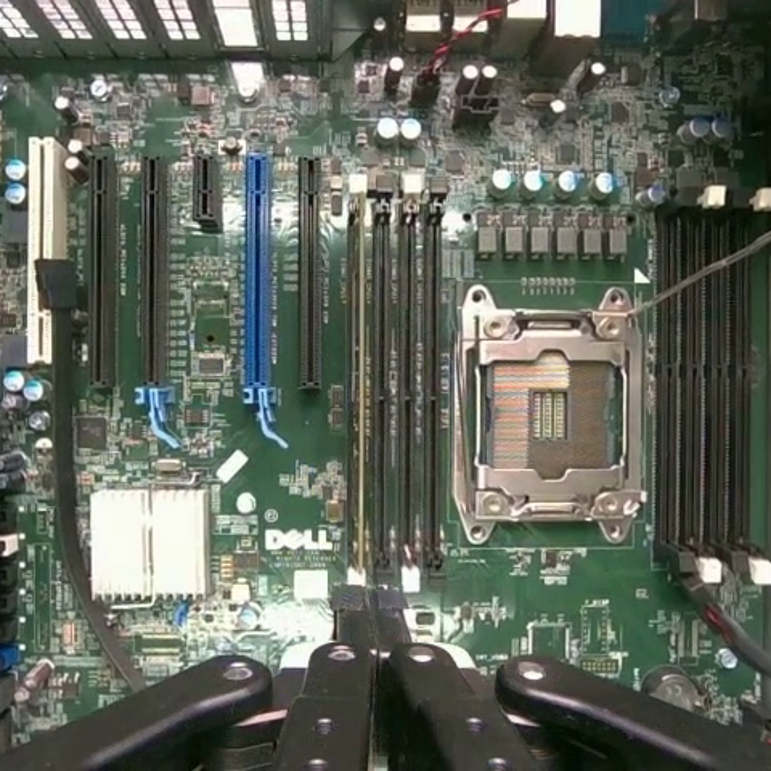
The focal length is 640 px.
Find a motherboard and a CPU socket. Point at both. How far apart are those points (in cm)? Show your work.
Motherboard: at (378, 360), depth ≈ 25.1 cm
CPU socket: at (550, 381), depth ≈ 25.1 cm
Offset across the image ≈ 6.9 cm
Depth offset = 25.1 - 25.1 = 0.0 cm
Total distance = √(offset across the image² + depth offset²) = √(6.9² + 0.0²) = 6.9 cm
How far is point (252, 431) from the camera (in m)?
0.253
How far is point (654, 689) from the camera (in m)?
0.250
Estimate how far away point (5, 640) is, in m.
0.245
